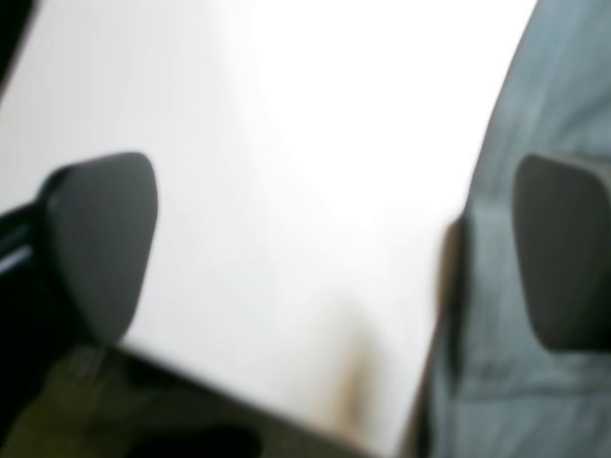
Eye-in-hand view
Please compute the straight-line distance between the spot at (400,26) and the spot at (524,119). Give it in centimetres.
6.3 cm
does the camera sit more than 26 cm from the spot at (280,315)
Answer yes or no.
no
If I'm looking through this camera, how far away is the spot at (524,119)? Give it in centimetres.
17.7 cm
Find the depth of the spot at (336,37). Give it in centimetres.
18.9 cm
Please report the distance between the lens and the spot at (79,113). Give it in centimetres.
20.2 cm
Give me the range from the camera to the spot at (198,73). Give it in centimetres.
19.6 cm
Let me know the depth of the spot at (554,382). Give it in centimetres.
17.3 cm
